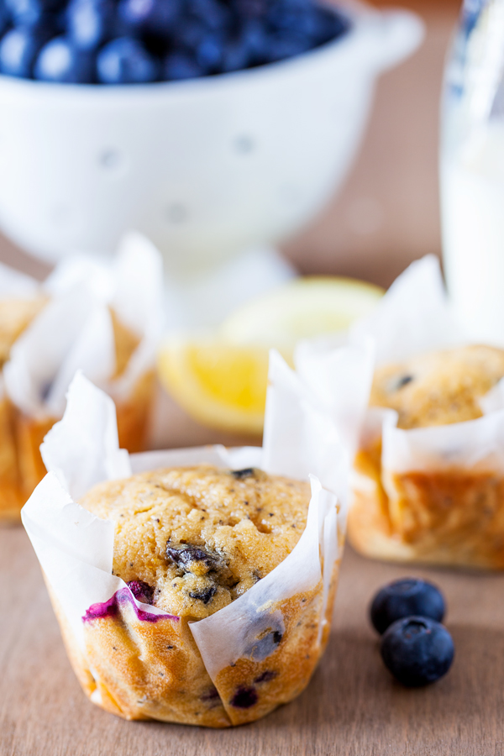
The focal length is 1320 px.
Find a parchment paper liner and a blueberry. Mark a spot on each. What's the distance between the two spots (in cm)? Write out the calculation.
Parchment paper liner: at (240, 630), depth ≈ 27.6 cm
Blueberry: at (406, 602), depth ≈ 31.3 cm
Offset in the image plane ≈ 3.9 cm
Depth offset = 31.3 − 27.6 = 3.7 cm
Total distance = √(offset in the image plane² + depth offset²) = √(3.9² + 3.7²) = 5.4 cm
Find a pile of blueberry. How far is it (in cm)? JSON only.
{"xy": [412, 631], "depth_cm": 30.0}
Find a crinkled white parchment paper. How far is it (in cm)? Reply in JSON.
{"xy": [102, 459], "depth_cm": 31.3}
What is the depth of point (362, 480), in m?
0.339
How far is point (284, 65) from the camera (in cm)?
41.3
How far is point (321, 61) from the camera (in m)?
0.415
